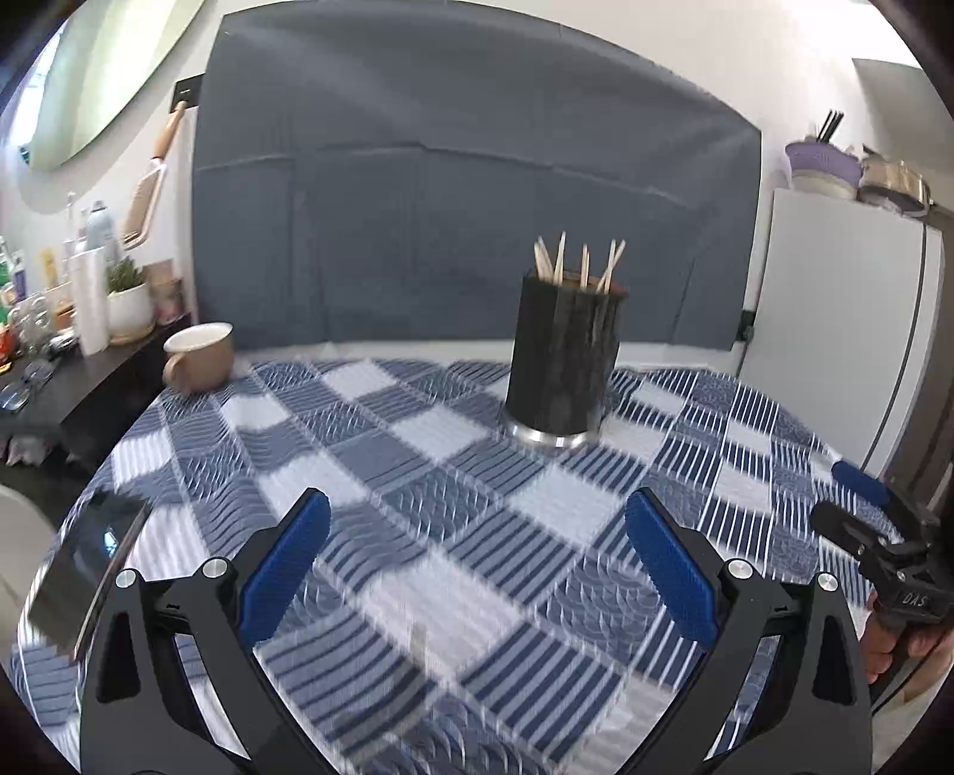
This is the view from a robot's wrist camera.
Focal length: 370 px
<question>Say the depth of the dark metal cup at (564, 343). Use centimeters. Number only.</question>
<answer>32.0</answer>
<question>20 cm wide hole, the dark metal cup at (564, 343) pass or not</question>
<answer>Yes</answer>
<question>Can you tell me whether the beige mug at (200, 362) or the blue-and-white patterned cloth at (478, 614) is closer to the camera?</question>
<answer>blue-and-white patterned cloth</answer>
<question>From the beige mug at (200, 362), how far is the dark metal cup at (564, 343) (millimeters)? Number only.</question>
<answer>415</answer>
